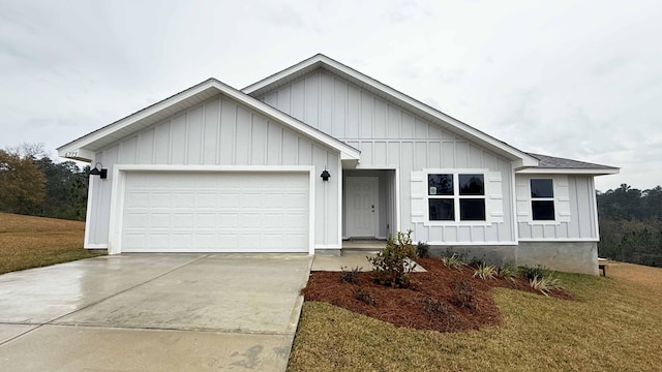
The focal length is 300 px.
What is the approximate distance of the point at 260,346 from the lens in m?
2.89

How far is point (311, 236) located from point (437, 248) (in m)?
3.93

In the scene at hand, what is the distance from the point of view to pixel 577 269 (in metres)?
10.0

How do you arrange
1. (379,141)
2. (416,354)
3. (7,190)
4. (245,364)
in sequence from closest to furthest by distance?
(245,364)
(416,354)
(379,141)
(7,190)

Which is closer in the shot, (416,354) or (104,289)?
(416,354)

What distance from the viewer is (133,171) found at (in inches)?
324

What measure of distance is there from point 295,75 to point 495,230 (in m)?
8.05

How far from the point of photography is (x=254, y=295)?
14.8 feet

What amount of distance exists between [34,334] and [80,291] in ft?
5.59

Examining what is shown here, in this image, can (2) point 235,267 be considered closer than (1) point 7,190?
Yes

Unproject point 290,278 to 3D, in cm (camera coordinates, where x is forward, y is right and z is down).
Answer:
(556, -77, 174)

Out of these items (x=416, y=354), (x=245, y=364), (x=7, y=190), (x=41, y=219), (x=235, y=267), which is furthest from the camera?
(x=7, y=190)

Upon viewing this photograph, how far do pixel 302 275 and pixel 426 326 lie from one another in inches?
106

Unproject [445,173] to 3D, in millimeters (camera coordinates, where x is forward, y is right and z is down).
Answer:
(9352, 3608, -408)

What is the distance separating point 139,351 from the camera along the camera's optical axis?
2742 mm

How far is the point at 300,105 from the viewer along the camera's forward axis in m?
9.84

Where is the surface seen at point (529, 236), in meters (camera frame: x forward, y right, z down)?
(9.97, 6.66, 1.69)

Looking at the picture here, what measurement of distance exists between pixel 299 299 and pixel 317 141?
492cm

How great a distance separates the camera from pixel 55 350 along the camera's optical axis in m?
2.72

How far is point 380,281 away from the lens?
5355mm

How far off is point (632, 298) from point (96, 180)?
14.1 metres

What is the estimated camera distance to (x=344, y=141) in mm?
9586

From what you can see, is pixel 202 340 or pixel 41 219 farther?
pixel 41 219
